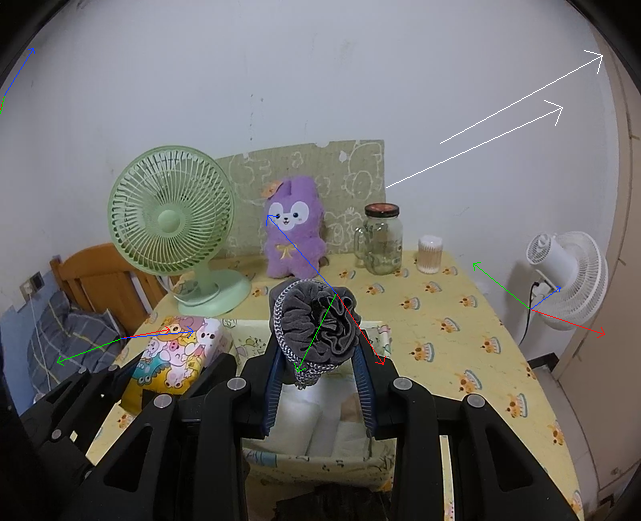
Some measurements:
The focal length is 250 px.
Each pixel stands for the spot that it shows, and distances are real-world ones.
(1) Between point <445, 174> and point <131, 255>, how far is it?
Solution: roughly 67.3 cm
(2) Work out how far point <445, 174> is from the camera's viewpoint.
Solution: roughly 50.5 cm
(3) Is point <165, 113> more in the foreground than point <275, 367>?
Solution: no
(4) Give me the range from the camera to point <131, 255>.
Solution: roughly 31.5 cm
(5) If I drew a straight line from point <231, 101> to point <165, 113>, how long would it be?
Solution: roughly 19.7 cm
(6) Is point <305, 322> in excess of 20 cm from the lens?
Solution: no
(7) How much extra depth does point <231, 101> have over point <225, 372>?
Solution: roughly 32.8 cm
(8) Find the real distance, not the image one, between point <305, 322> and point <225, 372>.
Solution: roughly 5.8 cm
